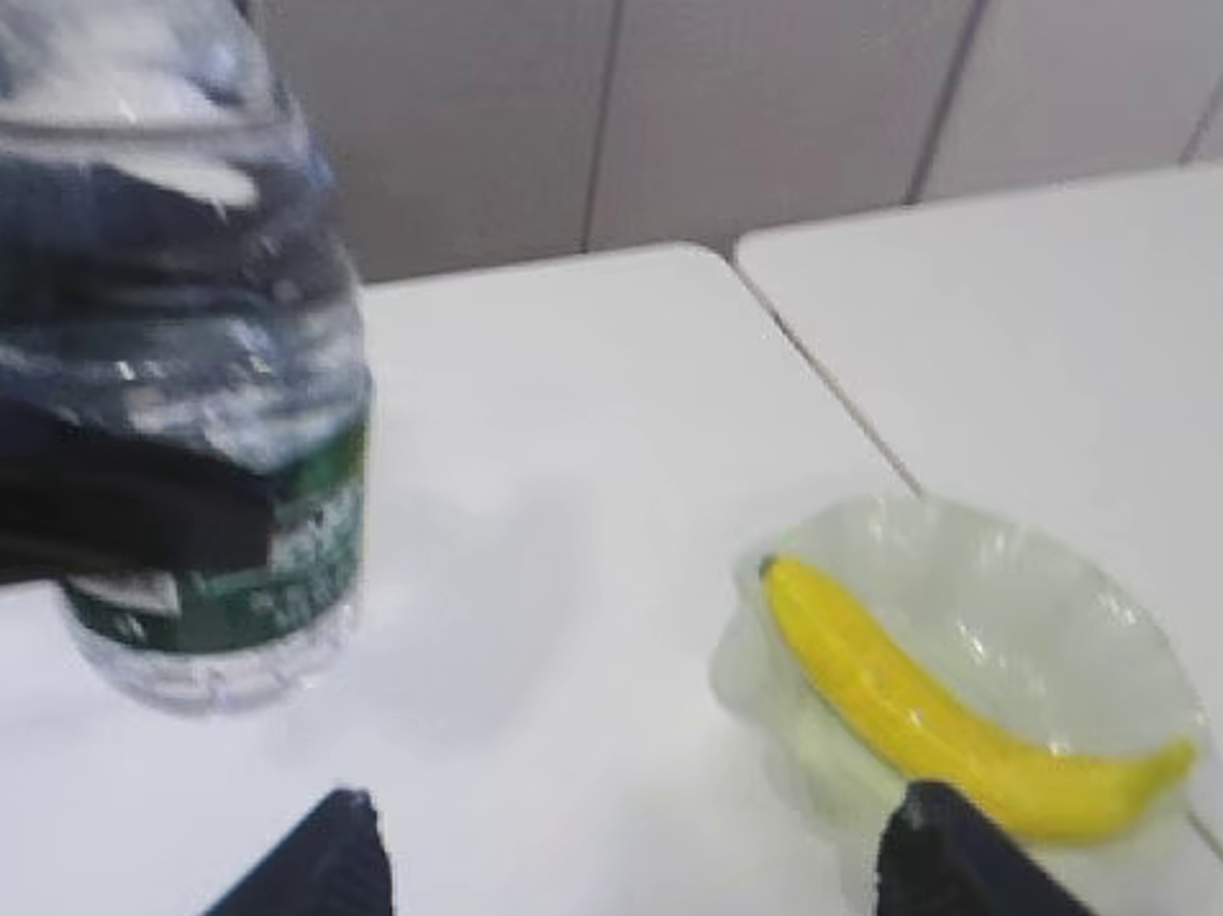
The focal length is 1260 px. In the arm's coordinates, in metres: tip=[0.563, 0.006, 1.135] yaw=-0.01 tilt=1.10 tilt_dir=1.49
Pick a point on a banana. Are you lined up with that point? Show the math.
Banana: pixel (1042, 796)
Spot straight below the gripper: below the picture
Error right in the picture ≈ 0.226 m
Error up in the picture ≈ 0.189 m
Picture right, in the arm's axes = (cos(yaw), sin(yaw)) = (cos(-0.01), sin(-0.01)) = (1.000, -0.010)
Picture up, in the arm's axes = (-sin(yaw), cos(yaw)) = (0.010, 1.000)
Move = error right · picture right + error up · picture up = 0.226 · (1.000, -0.010) + 0.189 · (0.010, 1.000) = (0.228, 0.187) m
New position = tip + move = (0.563, 0.006) + (0.228, 0.187) = (0.791, 0.193) m
Distance to move = √(0.228² + 0.187²) = 0.295 m
Lined up (within 0.02 m)? 0.295 ≥ 0.02, so no
